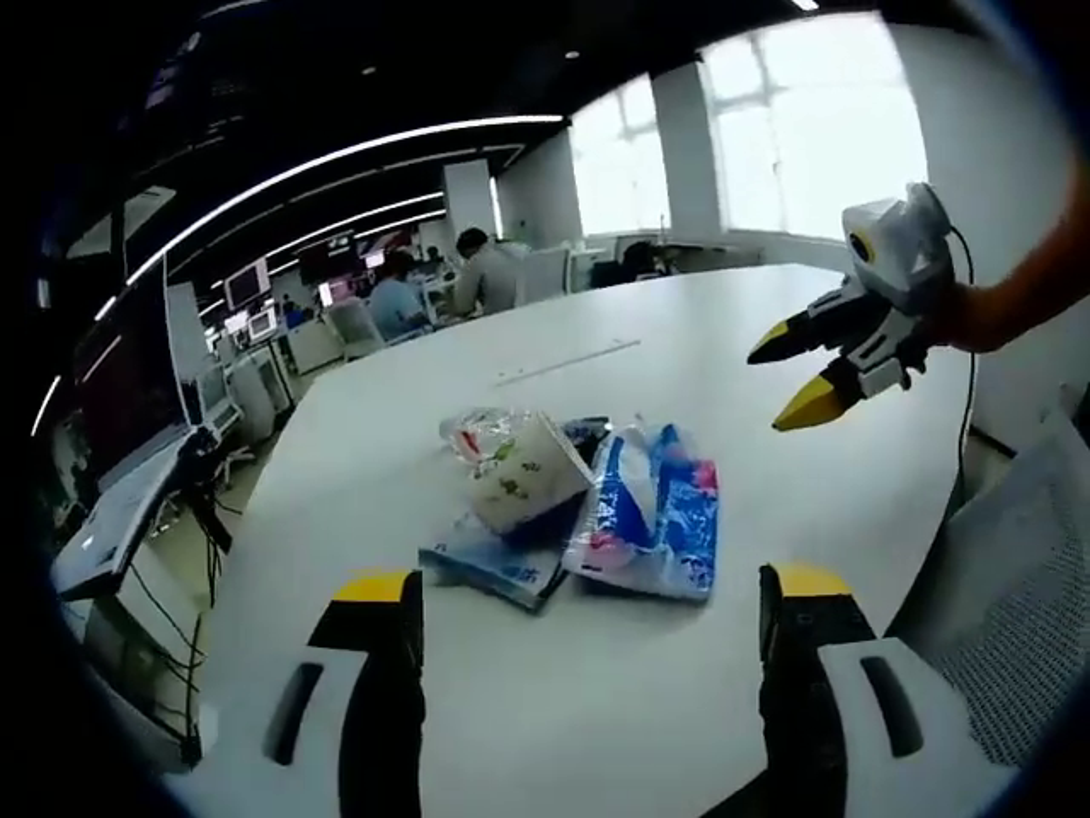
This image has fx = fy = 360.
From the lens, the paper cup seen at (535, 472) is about 24cm away.
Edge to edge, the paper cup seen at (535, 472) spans 5cm.
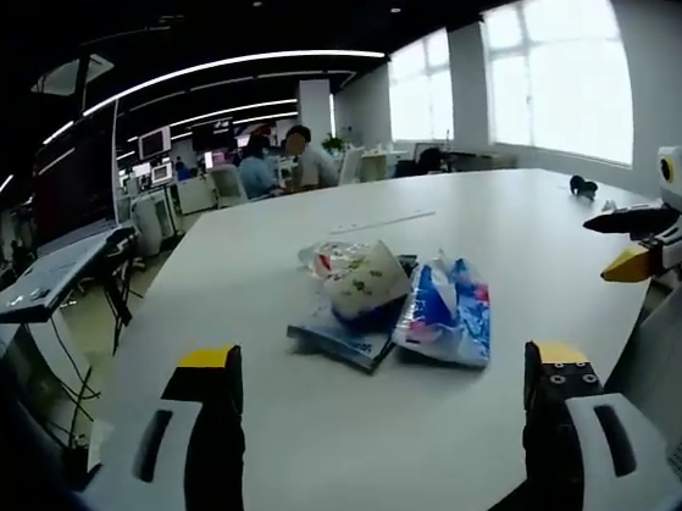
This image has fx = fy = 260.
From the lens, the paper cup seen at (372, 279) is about 26cm away.
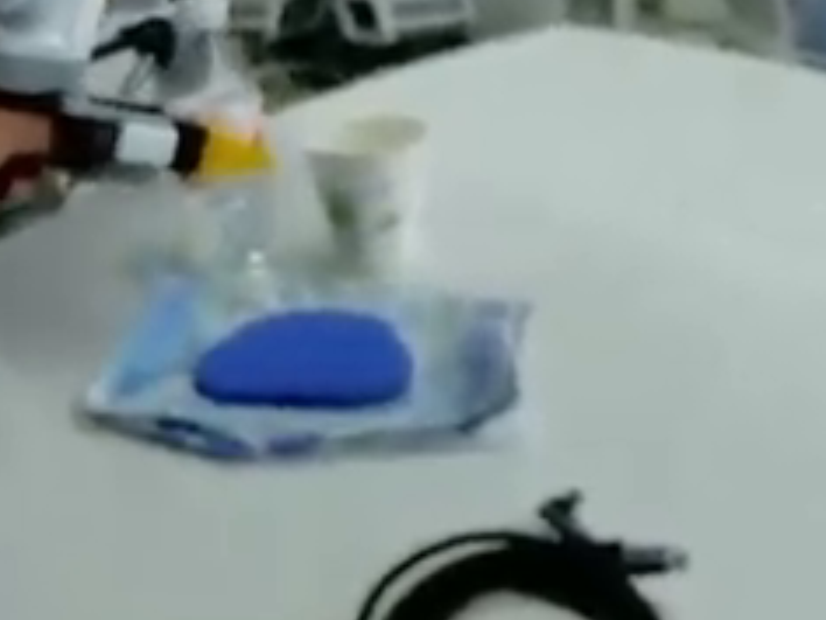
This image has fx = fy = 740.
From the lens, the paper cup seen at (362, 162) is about 38cm away.
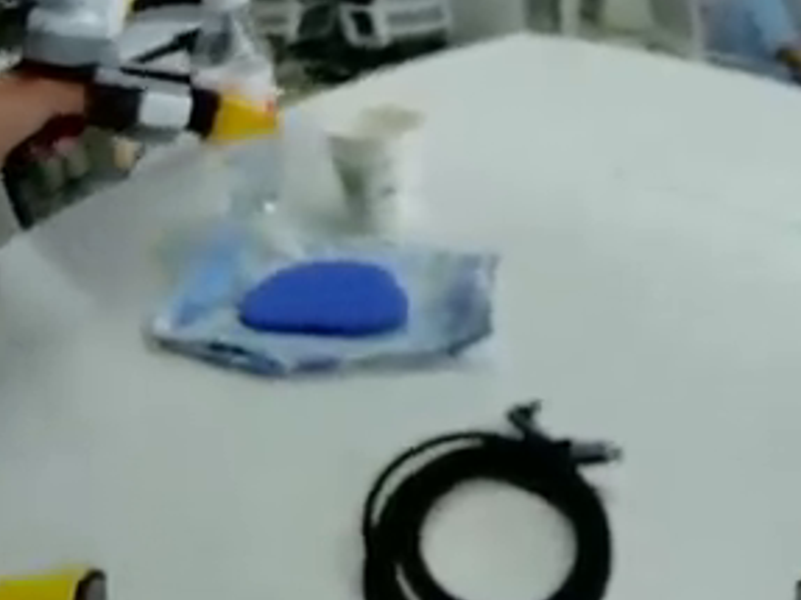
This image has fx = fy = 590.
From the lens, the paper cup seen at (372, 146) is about 40cm away.
